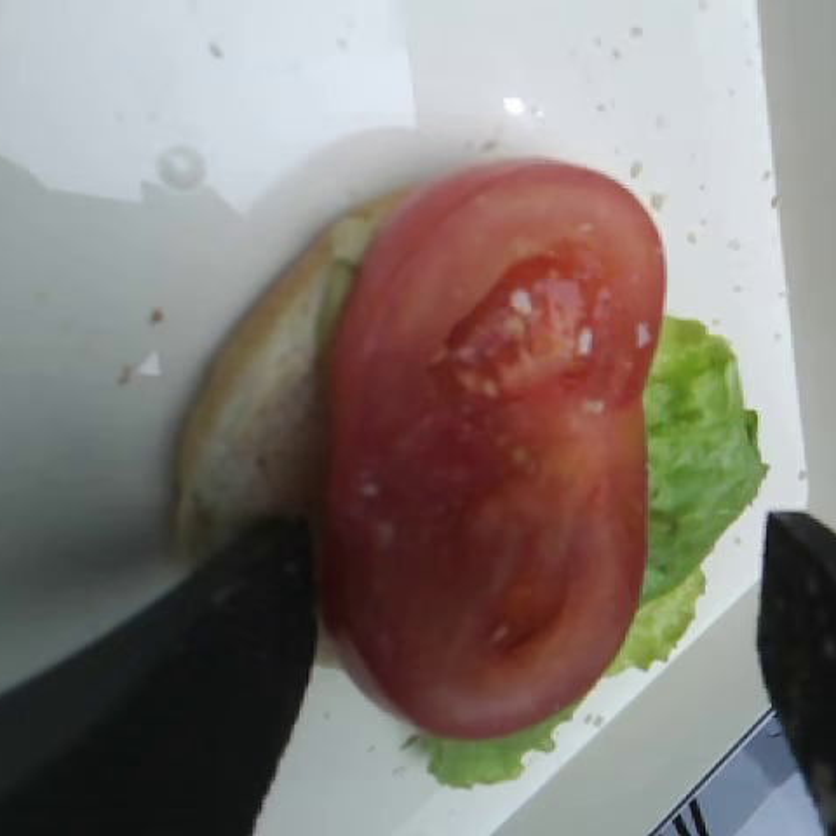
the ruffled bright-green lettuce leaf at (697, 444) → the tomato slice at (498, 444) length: 53mm
